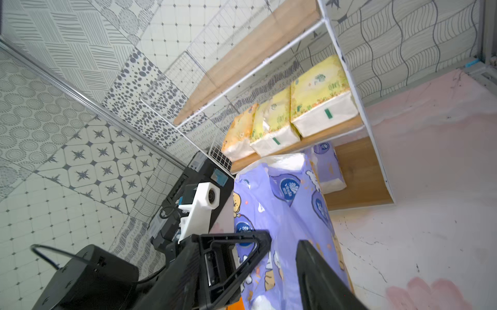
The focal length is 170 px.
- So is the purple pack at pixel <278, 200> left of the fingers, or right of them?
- right
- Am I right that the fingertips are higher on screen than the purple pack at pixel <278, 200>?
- no
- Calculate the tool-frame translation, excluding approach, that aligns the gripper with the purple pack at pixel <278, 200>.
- right: 0.032 m and down: 0.036 m
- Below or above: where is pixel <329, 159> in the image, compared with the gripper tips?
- above
